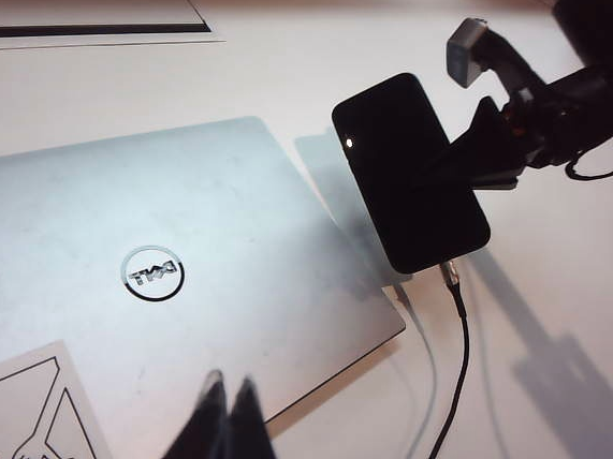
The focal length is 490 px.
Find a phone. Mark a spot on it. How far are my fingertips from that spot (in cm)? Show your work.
Where the fingertips would meet: pixel (231, 398), depth ≈ 9.5 cm
Phone: pixel (390, 131), depth ≈ 41.4 cm
Ahead = object depth - fingertip depth = 41.4 - 9.5 = 31.9 cm
Right of the fingertips ≈ 10.4 cm
Down from the fingertips ≈ -9.9 cm
Total distance = √(ahead² + right² + down²) = √(31.9² + 10.4² + (-9.9)²) = 35.0 cm
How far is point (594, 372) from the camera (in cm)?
45.6
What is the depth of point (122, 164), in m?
0.358
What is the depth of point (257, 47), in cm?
56.1
